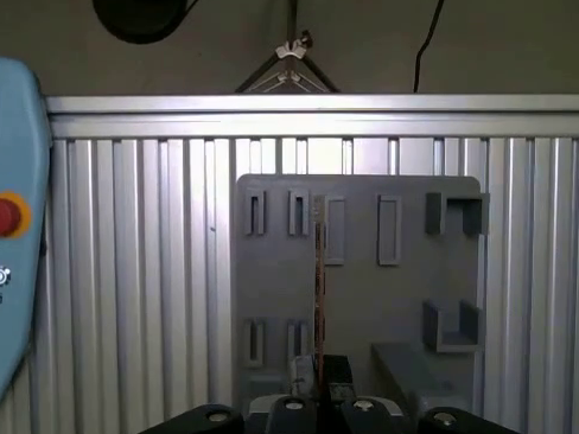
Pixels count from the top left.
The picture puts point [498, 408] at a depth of 0.415 m.
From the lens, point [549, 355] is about 0.414 m away.
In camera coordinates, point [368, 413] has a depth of 0.116 m.
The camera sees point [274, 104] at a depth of 0.400 m.
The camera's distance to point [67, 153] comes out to 0.398 m.
